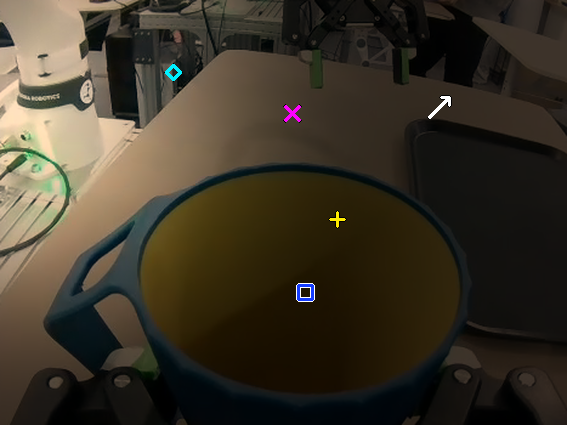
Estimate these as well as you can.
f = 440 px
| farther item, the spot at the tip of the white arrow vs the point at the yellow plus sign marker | the spot at the tip of the white arrow |
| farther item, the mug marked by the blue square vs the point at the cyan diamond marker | the point at the cyan diamond marker |
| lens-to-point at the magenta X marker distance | 55.8 centimeters |
